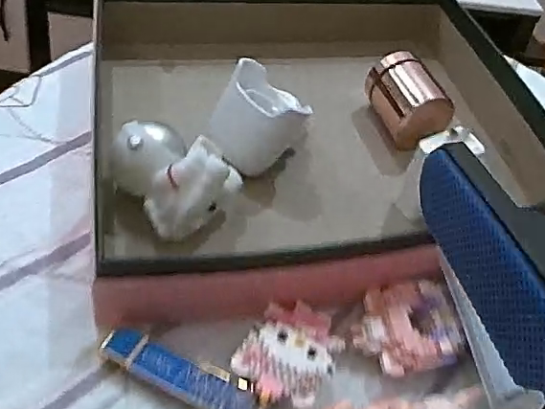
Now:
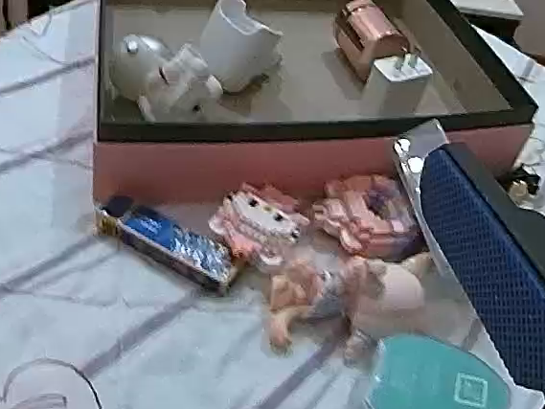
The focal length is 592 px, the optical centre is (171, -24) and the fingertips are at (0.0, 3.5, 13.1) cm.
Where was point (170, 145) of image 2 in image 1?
[183, 275]
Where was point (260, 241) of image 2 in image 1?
[290, 382]
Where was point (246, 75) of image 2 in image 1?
[269, 158]
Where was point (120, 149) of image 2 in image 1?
[124, 285]
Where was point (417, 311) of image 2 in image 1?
out of view
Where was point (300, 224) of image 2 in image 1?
[335, 352]
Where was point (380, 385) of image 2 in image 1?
out of view
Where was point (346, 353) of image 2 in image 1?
out of view
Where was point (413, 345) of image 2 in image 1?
out of view
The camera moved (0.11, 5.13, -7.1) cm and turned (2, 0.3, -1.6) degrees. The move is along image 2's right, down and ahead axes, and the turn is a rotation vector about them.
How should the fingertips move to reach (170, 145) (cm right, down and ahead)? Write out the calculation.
Match in image 1: (183, 275)
Lens distortion: too large to triangulate
Depth by eye ~ 29.8 cm
Right of the camera ~ -0.1 cm
Down from the camera ~ 8.7 cm
From the fingertips = (right, down, depth) - fingertips = (-0.1, 8.7, 29.8) - (0.0, 3.5, 13.1) = (-0.1, 5.2, 16.7) cm
Would the fingertips close on that exact spot? no
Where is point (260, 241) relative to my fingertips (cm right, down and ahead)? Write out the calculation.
Match in image 1: (290, 382)
Lens distortion: too large to triangulate
Depth by eye ~ 27.1 cm
Right of the camera ~ 4.4 cm
Down from the camera ~ 13.2 cm
From the fingertips = (right, down, depth) - fingertips = (4.4, 13.2, 27.1) - (0.0, 3.5, 13.1) = (4.4, 9.7, 14.0) cm
Would the fingertips close on that exact spot? no
